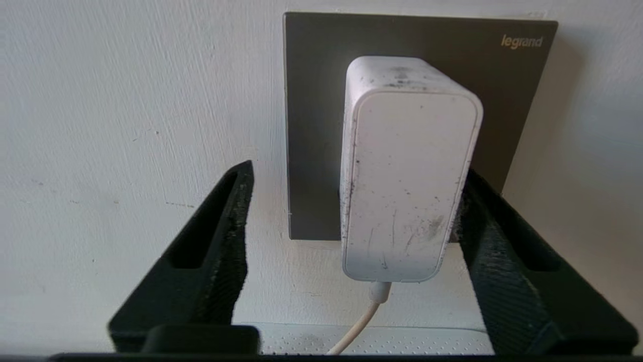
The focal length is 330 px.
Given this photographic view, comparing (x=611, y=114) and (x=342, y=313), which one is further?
(x=342, y=313)

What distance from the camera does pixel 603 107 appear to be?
12.5cm

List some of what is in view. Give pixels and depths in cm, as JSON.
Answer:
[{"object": "white adapter", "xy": [409, 171], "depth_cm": 8.8}, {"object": "dark grey wall socket", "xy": [321, 100], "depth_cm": 12.1}]

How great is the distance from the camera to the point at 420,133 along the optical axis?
0.08 metres

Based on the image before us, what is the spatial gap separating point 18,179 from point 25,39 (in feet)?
0.21

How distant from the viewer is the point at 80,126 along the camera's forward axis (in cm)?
13.7

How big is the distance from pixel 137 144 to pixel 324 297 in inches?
4.93

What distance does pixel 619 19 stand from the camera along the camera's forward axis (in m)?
0.11

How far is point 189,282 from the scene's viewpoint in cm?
7.0

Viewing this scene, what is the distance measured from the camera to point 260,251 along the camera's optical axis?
0.549ft

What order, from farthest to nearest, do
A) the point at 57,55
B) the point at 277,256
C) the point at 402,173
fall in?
the point at 277,256 > the point at 57,55 > the point at 402,173

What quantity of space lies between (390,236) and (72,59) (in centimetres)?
13.6

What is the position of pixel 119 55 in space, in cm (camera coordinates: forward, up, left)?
(12.3, 4.9, 7.6)

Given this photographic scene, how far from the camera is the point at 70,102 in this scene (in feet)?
0.43

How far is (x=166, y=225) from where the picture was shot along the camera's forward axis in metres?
0.16

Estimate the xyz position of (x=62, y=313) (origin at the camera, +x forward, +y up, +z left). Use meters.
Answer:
(0.188, -0.074, 0.150)

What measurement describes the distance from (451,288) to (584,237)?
67mm

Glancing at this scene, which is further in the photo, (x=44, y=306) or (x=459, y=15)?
(x=44, y=306)
